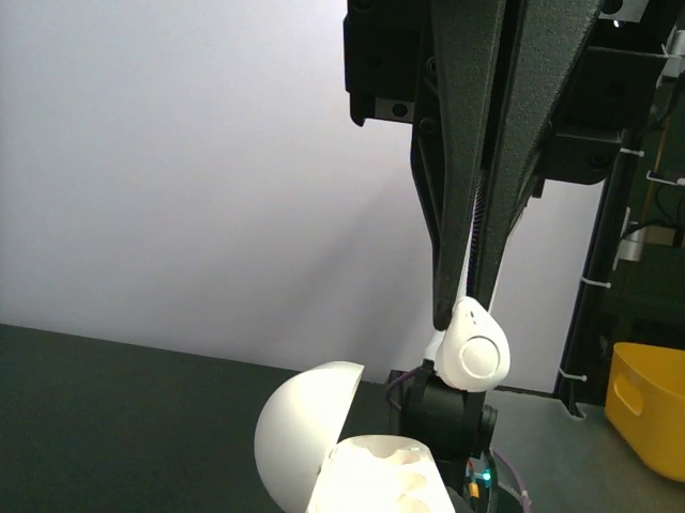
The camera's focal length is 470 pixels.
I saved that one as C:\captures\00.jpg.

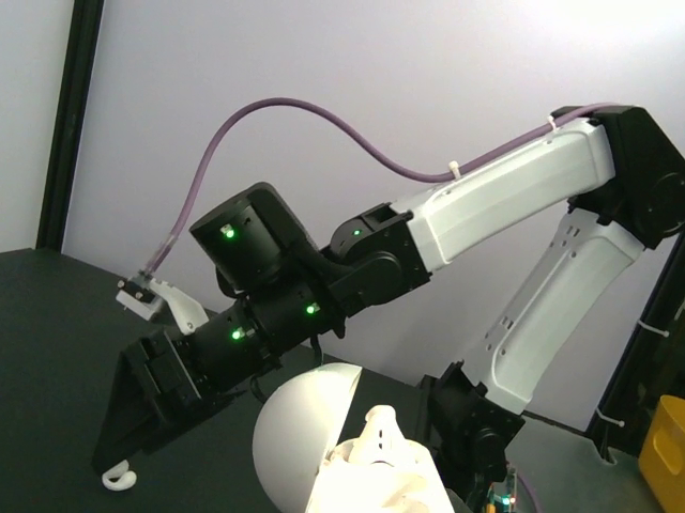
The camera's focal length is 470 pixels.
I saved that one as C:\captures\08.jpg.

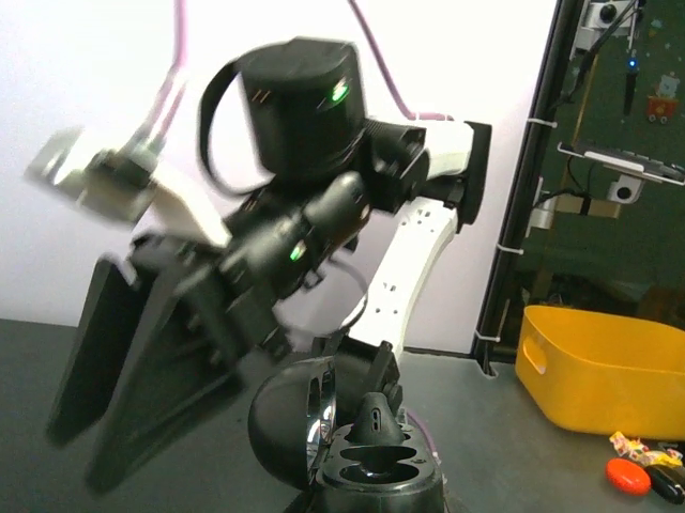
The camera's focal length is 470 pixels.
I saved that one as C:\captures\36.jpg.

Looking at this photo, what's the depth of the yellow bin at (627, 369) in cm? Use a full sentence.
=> The z-distance from the camera to the yellow bin at (627, 369) is 56.0 cm.
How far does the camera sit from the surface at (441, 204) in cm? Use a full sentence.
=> The distance between the lens and the surface at (441, 204) is 51.5 cm.
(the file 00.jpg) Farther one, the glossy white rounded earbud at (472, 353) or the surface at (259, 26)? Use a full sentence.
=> Given the glossy white rounded earbud at (472, 353) and the surface at (259, 26), the farther one from the lens is the surface at (259, 26).
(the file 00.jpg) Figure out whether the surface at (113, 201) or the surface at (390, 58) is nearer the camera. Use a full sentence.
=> Comparing the surface at (390, 58) with the surface at (113, 201), the nearer to the camera is the surface at (390, 58).
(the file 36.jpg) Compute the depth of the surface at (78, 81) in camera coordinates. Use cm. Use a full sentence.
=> Judging by eye, the surface at (78, 81) is 65.6 cm from the camera.
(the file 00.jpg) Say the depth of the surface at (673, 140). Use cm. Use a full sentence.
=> From where the picture was taken, the surface at (673, 140) is about 63.8 cm away.
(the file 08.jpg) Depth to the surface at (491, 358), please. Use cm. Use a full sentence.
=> The surface at (491, 358) sits 40.9 cm from the camera.
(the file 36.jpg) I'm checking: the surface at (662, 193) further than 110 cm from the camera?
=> yep
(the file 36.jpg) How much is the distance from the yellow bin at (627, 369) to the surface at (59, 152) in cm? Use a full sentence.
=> The distance separating the yellow bin at (627, 369) and the surface at (59, 152) is roughly 62.7 cm.
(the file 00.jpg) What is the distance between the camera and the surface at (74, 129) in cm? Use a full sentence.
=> Looking through the camera, the surface at (74, 129) is about 75.3 cm away.
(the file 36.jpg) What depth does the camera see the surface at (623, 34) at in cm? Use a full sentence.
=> Looking through the camera, the surface at (623, 34) is about 61.5 cm away.
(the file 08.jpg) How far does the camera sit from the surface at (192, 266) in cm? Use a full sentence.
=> The estimated depth of the surface at (192, 266) from the camera is 81.8 cm.
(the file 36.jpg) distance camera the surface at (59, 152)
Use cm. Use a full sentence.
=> Relative to the camera, the surface at (59, 152) sits at a depth of 19.9 cm.
